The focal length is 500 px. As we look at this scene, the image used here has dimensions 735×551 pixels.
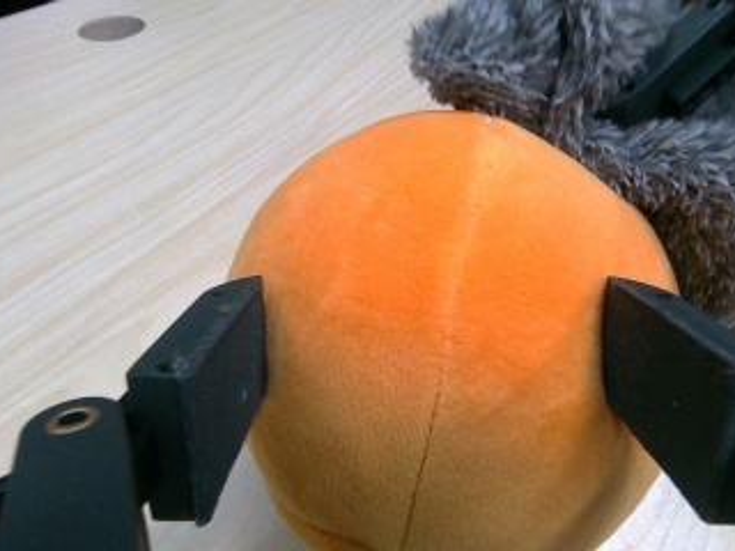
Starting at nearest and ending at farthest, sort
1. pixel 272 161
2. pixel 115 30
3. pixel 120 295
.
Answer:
pixel 120 295
pixel 272 161
pixel 115 30

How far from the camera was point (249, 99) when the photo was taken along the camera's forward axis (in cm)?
32.9

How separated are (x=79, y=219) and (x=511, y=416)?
24.3cm

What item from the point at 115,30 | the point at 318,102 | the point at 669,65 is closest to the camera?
the point at 669,65

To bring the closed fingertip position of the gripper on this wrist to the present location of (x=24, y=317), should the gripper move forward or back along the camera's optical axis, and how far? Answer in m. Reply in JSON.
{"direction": "forward", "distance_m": 0.097}

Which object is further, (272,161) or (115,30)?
(115,30)

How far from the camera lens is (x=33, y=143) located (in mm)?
295

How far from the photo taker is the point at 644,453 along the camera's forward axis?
9.2 centimetres

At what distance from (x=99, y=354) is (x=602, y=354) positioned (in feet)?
0.604

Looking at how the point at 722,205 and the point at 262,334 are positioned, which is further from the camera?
the point at 722,205

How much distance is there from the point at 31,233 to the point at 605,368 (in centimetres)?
26.0

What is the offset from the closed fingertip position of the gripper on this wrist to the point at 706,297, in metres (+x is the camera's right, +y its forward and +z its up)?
(0.076, 0.015, 0.002)

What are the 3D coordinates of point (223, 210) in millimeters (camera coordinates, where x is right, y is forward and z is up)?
(-72, 255, 33)

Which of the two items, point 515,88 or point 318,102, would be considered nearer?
point 515,88

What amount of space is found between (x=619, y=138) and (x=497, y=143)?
0.165 feet

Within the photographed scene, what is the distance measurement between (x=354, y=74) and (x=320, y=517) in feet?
1.054

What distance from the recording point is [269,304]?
94 mm

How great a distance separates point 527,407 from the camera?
8.2 cm

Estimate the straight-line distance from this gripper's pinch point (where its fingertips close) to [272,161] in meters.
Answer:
0.196

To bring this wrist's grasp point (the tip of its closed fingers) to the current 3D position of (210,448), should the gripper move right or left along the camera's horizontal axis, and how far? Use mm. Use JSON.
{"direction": "left", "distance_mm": 36}

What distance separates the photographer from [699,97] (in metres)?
0.118

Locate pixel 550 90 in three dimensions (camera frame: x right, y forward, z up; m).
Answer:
(0.045, 0.119, 0.045)

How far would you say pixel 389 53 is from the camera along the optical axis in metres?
0.375

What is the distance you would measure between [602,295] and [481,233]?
2.6 centimetres

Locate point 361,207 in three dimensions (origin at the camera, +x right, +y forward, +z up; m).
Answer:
(-0.001, 0.093, 0.013)

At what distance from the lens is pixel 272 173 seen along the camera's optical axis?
275mm

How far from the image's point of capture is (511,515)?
0.082 m
